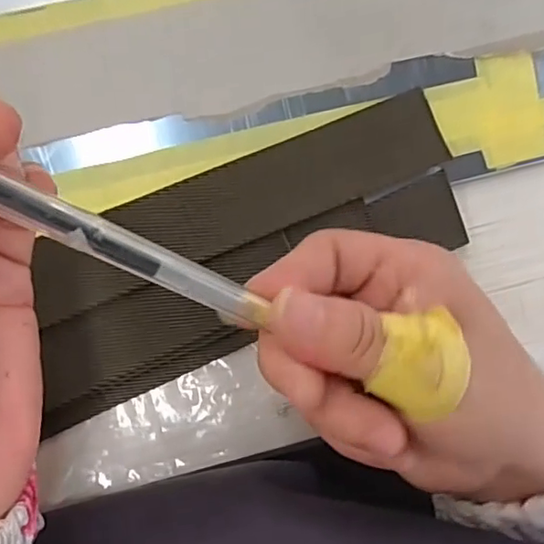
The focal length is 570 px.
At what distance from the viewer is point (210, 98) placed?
258mm

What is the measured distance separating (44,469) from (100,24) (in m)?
0.188

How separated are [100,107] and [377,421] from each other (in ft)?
0.575

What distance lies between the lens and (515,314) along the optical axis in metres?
0.269

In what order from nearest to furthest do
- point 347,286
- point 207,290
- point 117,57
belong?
1. point 207,290
2. point 347,286
3. point 117,57

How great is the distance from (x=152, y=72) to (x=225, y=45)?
3.3cm

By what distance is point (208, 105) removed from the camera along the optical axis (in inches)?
10.14

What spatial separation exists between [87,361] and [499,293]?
187 millimetres

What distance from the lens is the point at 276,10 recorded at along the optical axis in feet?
0.849

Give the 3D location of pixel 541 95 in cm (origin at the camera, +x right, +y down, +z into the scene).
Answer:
(11.7, -7.4, 27.3)

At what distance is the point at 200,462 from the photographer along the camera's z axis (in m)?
0.247

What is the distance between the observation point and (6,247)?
0.168 meters

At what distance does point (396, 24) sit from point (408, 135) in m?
0.046

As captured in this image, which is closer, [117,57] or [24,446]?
[24,446]

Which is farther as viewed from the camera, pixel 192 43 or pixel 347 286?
pixel 192 43

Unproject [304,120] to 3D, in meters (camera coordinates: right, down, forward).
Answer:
(0.013, -0.062, 0.259)

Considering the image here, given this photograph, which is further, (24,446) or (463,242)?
(463,242)

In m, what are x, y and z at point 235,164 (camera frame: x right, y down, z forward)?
(-0.016, -0.043, 0.255)

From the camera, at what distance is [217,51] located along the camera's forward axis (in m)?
0.257

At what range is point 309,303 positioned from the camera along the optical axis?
6.33 inches

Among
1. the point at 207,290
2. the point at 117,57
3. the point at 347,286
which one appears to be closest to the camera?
the point at 207,290

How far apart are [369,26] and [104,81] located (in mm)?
114

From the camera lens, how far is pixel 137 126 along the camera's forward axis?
0.255m
